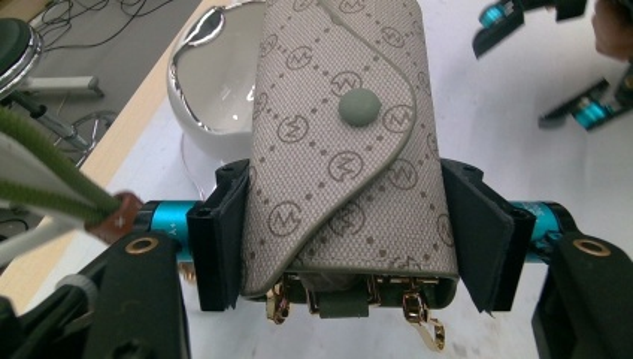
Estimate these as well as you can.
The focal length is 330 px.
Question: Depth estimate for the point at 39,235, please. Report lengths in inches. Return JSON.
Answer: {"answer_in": 5.3}

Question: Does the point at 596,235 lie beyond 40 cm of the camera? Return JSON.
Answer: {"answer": false}

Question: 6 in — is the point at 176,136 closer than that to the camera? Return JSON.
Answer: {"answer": false}

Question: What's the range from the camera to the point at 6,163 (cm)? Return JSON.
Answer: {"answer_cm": 10.8}

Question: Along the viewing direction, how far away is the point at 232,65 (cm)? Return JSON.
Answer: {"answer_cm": 28.2}

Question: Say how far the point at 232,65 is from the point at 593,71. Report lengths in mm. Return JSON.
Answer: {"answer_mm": 325}

